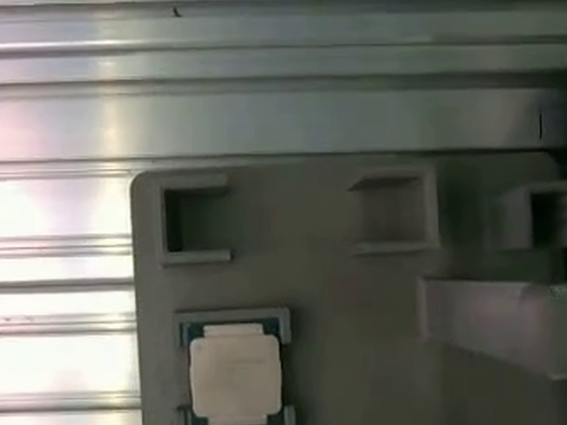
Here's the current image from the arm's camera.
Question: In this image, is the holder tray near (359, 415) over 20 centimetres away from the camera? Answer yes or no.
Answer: Yes.

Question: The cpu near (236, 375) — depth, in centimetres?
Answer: 31.3 centimetres.

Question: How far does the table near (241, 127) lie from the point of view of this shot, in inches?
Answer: 13.5 inches.

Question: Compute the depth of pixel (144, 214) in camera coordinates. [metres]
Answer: 0.329 metres.

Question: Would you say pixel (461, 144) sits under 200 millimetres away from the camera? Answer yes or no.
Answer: No.

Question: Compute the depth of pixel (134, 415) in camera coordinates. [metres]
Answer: 0.326 metres.

